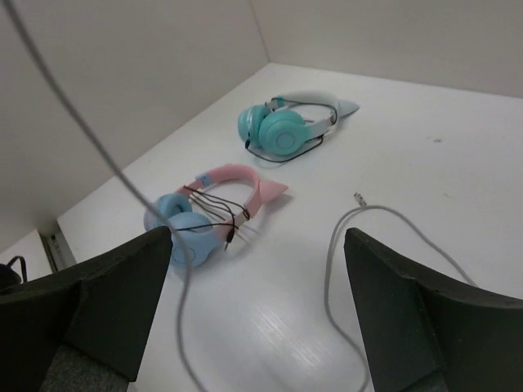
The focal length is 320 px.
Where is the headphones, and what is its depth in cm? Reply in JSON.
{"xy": [273, 128], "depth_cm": 55.9}
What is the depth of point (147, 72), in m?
0.734
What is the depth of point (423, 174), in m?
0.469
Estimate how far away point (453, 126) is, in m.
0.517
